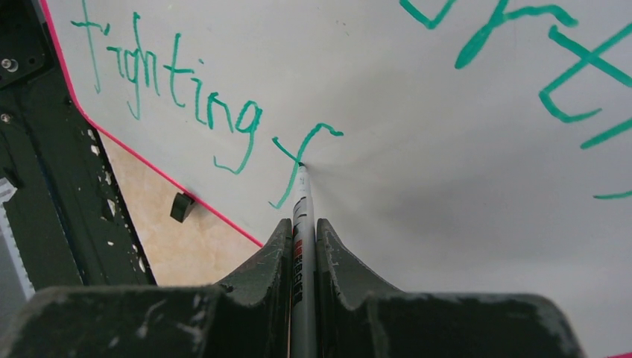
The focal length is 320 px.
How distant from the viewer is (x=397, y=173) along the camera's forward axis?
163 millimetres

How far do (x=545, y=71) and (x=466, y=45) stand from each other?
2.8 cm

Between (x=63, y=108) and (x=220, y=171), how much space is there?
0.22 meters

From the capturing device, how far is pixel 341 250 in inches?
3.90

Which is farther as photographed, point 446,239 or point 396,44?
point 446,239

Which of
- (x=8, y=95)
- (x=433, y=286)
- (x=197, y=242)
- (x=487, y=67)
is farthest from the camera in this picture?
(x=8, y=95)

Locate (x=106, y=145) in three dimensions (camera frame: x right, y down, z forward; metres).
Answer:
(-0.214, -0.036, 0.325)

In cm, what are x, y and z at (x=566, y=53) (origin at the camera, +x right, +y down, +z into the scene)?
(8.2, -4.2, 10.5)

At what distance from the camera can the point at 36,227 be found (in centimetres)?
32.4

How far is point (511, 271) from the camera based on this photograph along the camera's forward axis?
0.527 feet

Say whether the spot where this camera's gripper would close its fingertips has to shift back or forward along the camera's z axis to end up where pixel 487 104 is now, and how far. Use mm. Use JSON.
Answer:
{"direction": "back", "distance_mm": 24}

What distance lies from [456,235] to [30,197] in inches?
15.66

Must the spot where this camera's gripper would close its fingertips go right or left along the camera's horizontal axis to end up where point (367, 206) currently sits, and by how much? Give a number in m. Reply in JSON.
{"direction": "right", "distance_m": 0.033}

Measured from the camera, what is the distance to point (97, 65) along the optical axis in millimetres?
241

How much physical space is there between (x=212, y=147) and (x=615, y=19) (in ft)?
0.70

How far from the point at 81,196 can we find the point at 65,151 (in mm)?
50

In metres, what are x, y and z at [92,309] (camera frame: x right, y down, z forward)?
(-0.023, 0.013, 0.032)

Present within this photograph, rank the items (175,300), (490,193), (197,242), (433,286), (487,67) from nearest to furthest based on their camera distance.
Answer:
(175,300)
(487,67)
(490,193)
(433,286)
(197,242)

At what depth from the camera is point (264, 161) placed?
0.21m

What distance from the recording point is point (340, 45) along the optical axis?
141 millimetres

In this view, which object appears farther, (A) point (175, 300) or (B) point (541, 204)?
(B) point (541, 204)

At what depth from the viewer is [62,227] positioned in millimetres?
319

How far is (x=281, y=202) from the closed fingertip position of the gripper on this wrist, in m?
0.08

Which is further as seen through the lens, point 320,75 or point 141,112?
point 141,112

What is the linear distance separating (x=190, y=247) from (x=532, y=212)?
281mm

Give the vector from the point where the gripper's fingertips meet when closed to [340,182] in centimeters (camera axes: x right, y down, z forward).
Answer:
(1.7, -2.0, 3.7)

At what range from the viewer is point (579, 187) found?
0.408ft
